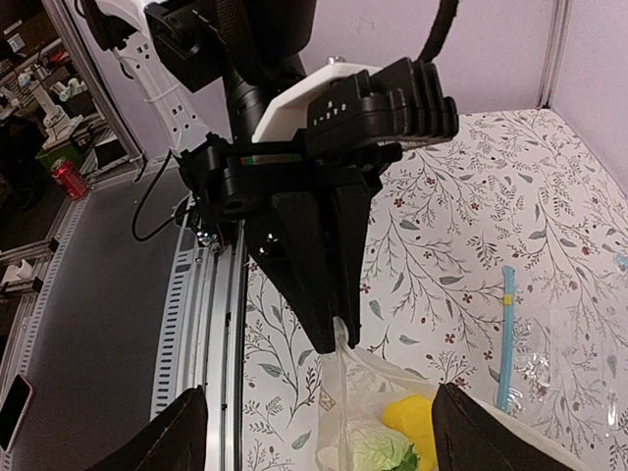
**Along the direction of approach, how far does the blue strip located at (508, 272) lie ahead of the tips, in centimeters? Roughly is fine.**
About 29 centimeters

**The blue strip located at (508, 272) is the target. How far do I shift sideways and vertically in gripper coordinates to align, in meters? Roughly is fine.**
0.27 meters to the right / 0.14 meters down

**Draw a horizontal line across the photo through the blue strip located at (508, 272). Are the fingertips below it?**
Yes

